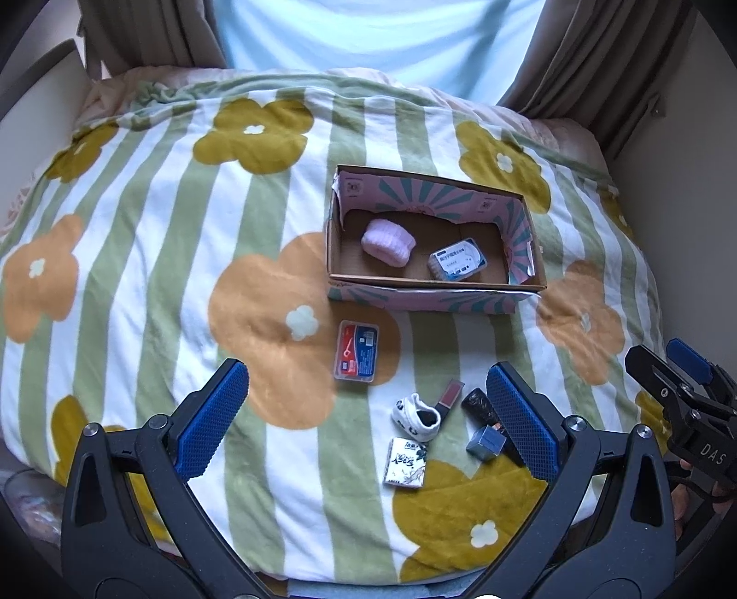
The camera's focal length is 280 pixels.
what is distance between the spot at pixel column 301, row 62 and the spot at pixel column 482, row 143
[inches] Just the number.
27.7
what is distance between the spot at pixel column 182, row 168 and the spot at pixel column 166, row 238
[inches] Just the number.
6.0
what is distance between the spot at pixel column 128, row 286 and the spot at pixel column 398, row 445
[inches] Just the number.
18.2
